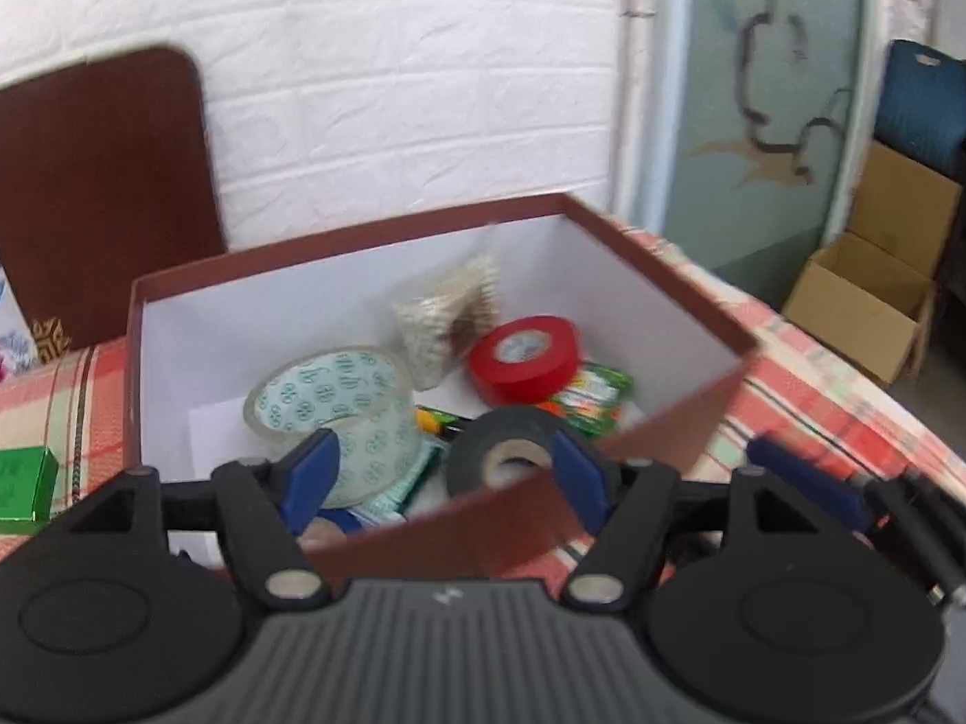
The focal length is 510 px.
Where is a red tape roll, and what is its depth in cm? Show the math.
Pixel: (526, 359)
Opposite edges: (472, 379), (578, 343)
Span in pixels = sqrt((578 - 472)^2 + (379 - 343)^2) = 112 px
Real span ≈ 6.9 cm
Depth = focal length * real span / span in pixels = 510 * 6.9 / 112 = 31.4 cm
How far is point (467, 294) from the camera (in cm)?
31.3
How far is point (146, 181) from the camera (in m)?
0.350
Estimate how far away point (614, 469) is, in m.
0.102
